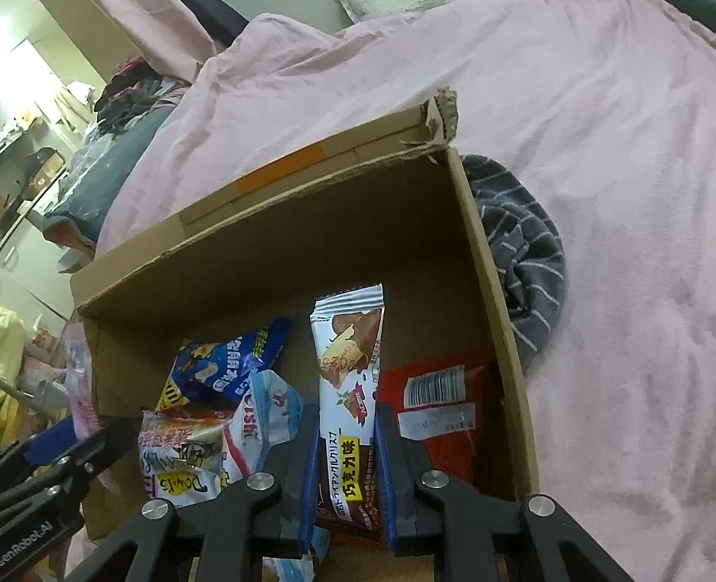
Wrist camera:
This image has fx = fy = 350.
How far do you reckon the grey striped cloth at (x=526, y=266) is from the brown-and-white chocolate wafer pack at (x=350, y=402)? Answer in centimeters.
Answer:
About 15.6cm
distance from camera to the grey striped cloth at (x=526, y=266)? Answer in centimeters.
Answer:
About 20.4cm
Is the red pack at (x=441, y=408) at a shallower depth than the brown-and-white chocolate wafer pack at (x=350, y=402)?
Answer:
No
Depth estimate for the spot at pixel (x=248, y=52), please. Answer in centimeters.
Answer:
About 70.2cm
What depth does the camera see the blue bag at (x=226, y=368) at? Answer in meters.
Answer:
About 0.206m
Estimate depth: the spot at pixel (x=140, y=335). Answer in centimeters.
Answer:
About 26.5cm
